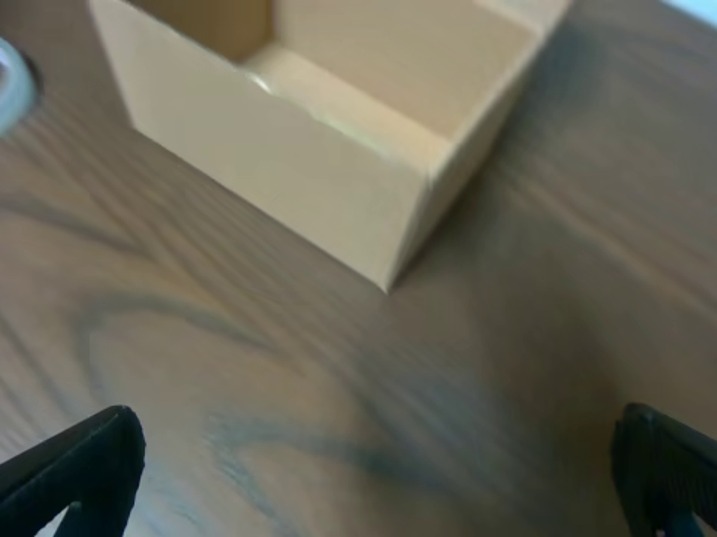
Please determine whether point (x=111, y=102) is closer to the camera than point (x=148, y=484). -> No.
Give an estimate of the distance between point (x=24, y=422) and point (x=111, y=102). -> 20.4 cm.
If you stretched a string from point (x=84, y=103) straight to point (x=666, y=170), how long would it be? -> 41.3 cm.
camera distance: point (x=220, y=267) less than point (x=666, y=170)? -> Yes.
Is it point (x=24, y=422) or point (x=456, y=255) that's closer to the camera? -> Point (x=24, y=422).
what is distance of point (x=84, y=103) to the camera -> 31.5 cm.
